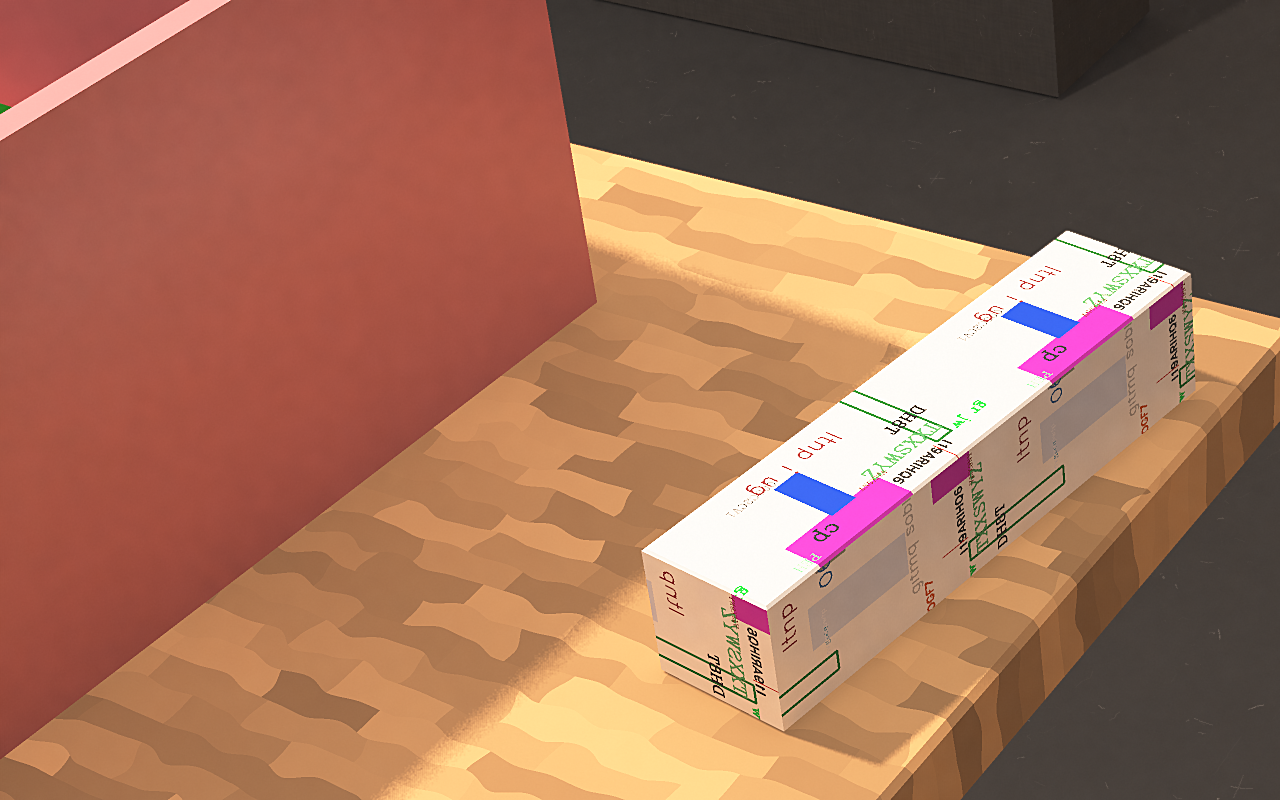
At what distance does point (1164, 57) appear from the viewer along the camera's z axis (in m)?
2.477

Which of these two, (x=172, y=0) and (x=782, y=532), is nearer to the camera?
(x=782, y=532)

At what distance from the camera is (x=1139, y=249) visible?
2.251 meters

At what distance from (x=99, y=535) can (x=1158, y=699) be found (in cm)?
109.2

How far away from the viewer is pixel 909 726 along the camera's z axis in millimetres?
819

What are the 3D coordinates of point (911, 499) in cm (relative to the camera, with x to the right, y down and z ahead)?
(7.3, 2.7, 83.2)

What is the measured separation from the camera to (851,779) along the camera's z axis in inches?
31.68

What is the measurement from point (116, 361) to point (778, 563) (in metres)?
0.193

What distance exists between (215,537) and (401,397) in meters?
0.081

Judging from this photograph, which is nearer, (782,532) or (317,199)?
(782,532)

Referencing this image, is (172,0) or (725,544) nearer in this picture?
(725,544)

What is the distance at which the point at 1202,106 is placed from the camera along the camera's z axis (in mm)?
2406

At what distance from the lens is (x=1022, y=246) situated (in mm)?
2275

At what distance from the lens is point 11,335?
0.818 meters

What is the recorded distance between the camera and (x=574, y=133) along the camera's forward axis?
2505 mm

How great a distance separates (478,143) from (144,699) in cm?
20.0

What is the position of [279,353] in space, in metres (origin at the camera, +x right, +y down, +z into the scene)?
(-0.106, -0.014, 0.901)

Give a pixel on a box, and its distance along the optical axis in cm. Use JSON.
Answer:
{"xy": [919, 477], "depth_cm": 83.6}
